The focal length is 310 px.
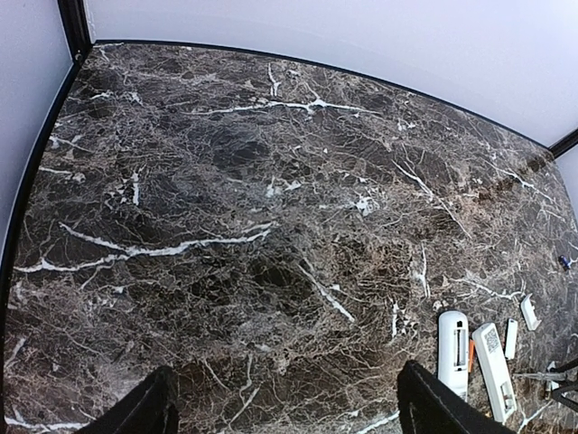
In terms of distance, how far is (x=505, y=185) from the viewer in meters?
0.485

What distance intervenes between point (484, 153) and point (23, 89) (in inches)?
29.73

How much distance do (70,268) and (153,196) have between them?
116mm

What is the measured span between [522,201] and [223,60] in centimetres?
60.3

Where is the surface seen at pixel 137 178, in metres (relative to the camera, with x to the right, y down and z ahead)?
(-0.156, -0.043, 0.311)

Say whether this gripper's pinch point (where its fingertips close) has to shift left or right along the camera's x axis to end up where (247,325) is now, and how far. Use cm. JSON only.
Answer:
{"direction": "left", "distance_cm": 3.4}

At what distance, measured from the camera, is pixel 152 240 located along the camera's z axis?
0.954ft

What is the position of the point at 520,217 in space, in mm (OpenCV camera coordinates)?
(453, -1, 465)

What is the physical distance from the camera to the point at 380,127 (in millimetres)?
436

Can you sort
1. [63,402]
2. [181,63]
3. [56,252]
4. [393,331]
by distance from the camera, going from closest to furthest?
1. [63,402]
2. [56,252]
3. [393,331]
4. [181,63]

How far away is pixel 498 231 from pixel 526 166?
262mm

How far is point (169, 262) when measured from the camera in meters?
0.287

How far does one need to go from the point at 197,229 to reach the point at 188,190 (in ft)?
0.149

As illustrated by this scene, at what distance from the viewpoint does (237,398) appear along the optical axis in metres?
0.254

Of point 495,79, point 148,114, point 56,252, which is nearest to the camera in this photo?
point 56,252

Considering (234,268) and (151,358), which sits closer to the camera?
(151,358)

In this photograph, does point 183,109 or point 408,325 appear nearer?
point 408,325

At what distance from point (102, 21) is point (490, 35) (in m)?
0.646

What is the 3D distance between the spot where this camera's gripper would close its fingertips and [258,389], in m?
0.202

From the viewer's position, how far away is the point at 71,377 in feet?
0.716

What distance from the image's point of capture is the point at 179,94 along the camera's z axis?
36.7 cm

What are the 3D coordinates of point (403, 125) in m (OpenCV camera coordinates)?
(0.194, -0.148, 0.454)

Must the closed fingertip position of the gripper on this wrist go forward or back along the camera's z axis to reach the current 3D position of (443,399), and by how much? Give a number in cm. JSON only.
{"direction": "back", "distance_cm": 2.8}

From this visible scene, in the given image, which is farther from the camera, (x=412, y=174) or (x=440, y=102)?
(x=440, y=102)

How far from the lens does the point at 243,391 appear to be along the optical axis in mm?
258

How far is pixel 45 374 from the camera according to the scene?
21.0 cm

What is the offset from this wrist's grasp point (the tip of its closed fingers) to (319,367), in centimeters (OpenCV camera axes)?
(3.6, 9.5, 19.2)
